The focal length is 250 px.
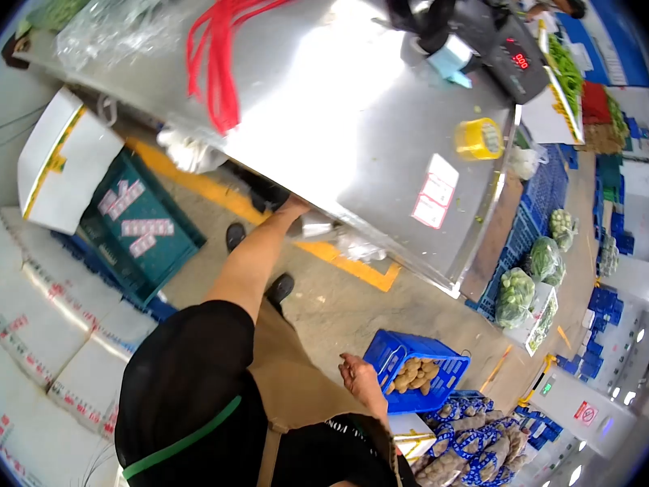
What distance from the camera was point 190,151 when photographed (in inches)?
18.12

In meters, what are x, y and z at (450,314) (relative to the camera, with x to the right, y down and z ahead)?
(0.974, 0.545, 1.699)

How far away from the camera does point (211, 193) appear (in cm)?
115.2

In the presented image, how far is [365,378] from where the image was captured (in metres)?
0.451

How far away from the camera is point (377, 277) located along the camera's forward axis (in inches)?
55.29

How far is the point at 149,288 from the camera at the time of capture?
0.995 metres

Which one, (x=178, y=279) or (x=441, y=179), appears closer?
(x=441, y=179)

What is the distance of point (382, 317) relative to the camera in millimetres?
1480

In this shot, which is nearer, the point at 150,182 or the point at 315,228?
the point at 315,228

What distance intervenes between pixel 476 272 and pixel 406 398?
1.117 meters

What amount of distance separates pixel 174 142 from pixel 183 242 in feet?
2.497

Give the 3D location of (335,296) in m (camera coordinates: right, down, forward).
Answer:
(0.059, 0.288, 1.352)

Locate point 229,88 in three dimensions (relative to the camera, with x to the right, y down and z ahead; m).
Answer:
(-0.156, -0.258, 0.334)

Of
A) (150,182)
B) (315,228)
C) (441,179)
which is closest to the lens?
(441,179)

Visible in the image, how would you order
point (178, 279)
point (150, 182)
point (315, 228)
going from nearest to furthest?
point (315, 228)
point (150, 182)
point (178, 279)

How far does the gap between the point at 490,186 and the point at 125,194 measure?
1469mm

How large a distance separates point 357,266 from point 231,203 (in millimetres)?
730

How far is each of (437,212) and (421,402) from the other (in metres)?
1.575

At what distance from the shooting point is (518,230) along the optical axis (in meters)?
1.583

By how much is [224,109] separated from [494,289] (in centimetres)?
204.1

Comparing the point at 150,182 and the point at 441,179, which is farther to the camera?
the point at 150,182

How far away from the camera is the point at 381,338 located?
1442mm

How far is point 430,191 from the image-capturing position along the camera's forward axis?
47.8 centimetres
